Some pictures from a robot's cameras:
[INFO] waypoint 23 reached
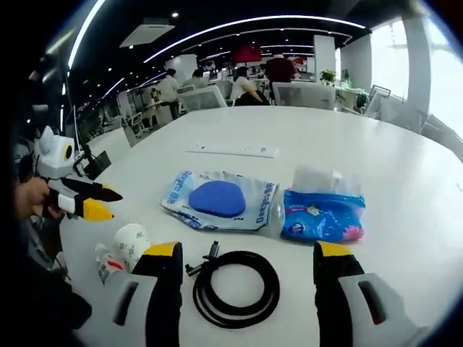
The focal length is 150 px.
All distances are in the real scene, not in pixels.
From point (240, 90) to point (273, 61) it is eighty-seven centimetres.
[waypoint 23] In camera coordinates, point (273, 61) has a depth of two hundred seventeen centimetres.
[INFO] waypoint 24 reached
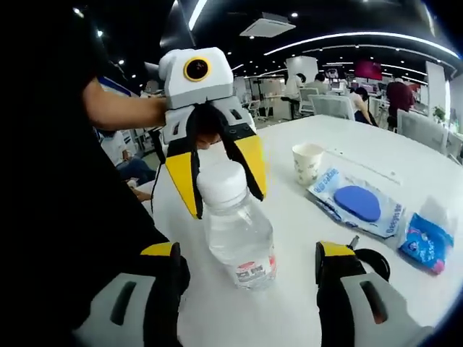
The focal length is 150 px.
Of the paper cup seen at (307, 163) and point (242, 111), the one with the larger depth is the paper cup seen at (307, 163).
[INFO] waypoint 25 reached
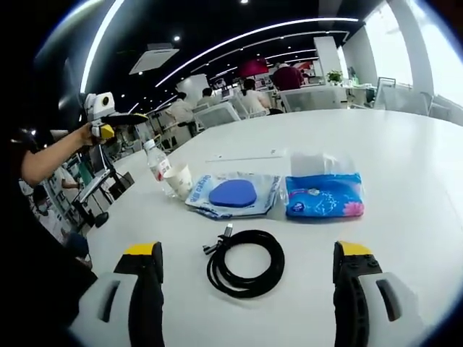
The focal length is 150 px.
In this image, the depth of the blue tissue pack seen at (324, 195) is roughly twenty-three centimetres.
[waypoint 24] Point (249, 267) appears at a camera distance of twelve centimetres.
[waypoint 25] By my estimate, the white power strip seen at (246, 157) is fifty-one centimetres from the camera.
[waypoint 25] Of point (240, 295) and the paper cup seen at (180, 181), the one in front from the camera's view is point (240, 295).
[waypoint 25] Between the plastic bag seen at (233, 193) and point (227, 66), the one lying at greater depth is point (227, 66).
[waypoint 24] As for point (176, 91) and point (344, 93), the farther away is point (344, 93).
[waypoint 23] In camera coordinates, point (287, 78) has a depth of two hundred twenty-six centimetres.
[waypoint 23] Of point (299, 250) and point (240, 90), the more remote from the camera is point (240, 90).
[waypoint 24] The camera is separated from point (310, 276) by seventeen centimetres.
